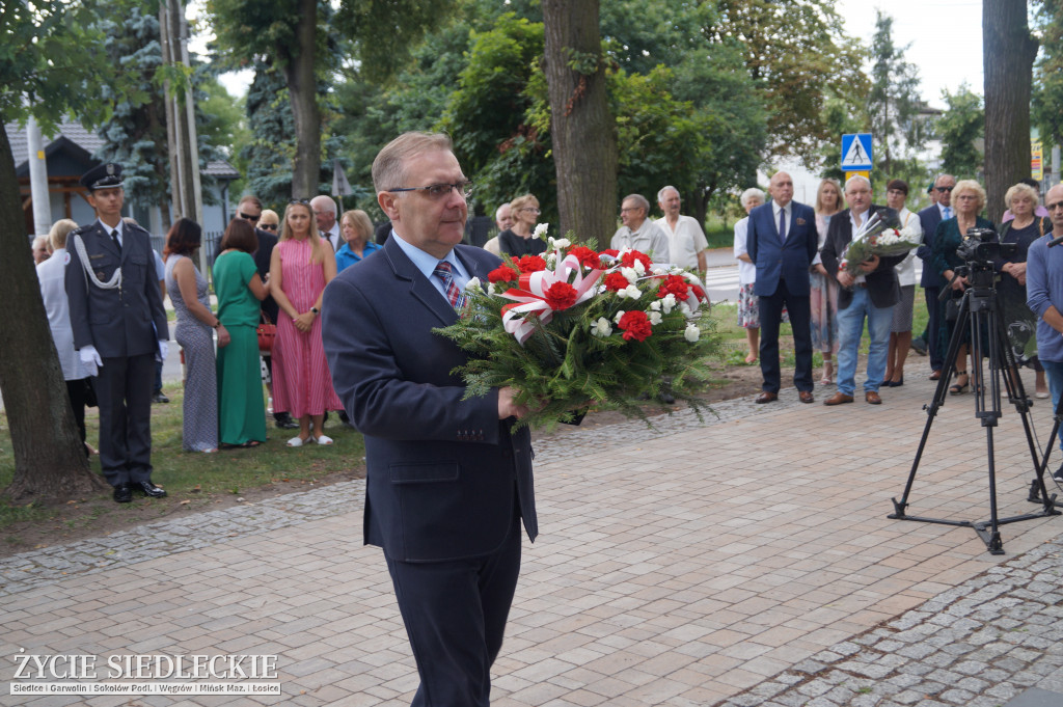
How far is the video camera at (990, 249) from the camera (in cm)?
633.2
